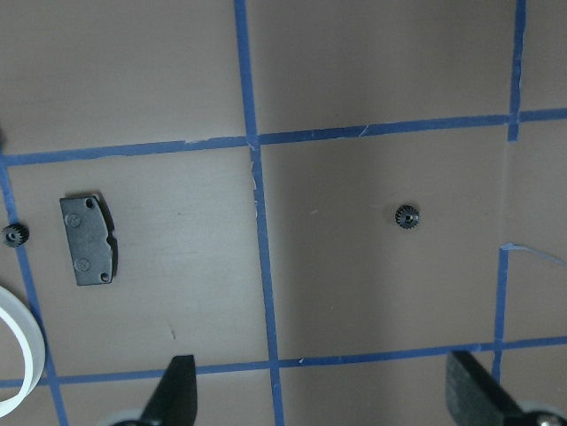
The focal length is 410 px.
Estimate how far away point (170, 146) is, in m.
0.383
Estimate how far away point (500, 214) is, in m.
0.404
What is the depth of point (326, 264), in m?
0.416
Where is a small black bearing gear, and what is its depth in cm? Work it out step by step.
Pixel: (14, 234)
Edges: (10, 224), (20, 245)
Apparent size = sqrt((20 - 10)^2 + (245 - 224)^2) = 23 px
True size ≈ 2.2 cm
Distance = focal length * true size / apparent size = 410 * 2.2 / 23 = 39.2 cm
